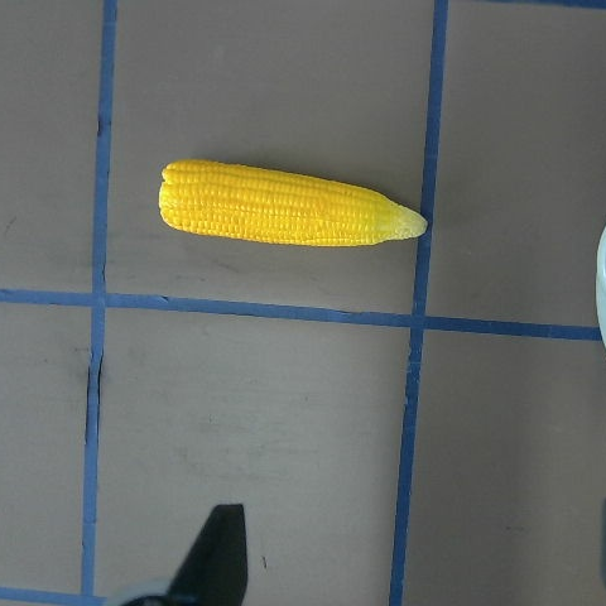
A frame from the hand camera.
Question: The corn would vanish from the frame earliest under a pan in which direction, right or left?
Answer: Right.

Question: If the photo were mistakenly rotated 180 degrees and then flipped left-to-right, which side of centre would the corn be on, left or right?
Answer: Left.

